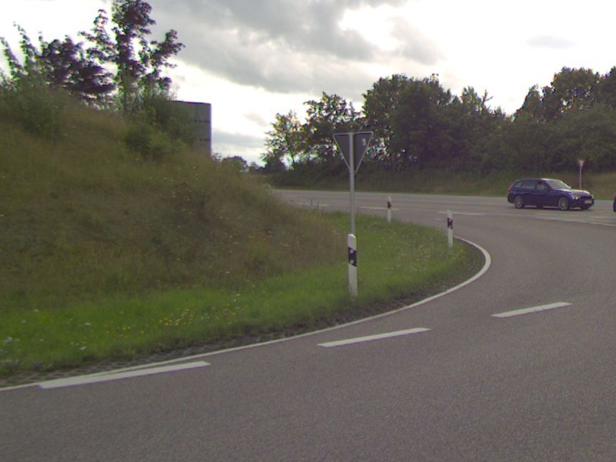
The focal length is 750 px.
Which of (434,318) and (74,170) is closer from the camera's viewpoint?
(434,318)

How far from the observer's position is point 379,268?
15.2 m

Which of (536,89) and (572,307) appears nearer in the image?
(572,307)

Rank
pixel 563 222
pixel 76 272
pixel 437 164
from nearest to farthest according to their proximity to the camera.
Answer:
pixel 76 272
pixel 563 222
pixel 437 164

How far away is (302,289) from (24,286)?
397 cm

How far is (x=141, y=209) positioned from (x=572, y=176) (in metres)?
47.1

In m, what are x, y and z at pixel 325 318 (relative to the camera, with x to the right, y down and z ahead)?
(0.27, 1.12, 10.31)

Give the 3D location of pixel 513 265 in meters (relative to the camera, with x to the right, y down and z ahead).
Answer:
(4.20, 0.69, 14.99)

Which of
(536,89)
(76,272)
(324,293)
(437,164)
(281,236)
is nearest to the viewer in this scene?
(324,293)

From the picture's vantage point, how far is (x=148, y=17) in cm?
3388

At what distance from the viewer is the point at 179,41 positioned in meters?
34.4

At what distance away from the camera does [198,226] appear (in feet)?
54.5

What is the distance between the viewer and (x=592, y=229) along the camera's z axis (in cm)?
2174

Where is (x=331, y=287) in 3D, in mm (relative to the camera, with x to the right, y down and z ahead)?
(398, 821, 11719)

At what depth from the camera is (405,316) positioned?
9996 millimetres

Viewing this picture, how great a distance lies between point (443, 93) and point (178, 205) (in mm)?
64603

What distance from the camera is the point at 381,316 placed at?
10266 millimetres

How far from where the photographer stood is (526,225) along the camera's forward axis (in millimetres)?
23937

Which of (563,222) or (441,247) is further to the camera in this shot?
(563,222)

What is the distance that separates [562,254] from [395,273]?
552 centimetres

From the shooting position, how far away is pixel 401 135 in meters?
71.9

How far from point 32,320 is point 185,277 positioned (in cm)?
370

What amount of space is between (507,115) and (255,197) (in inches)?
2056
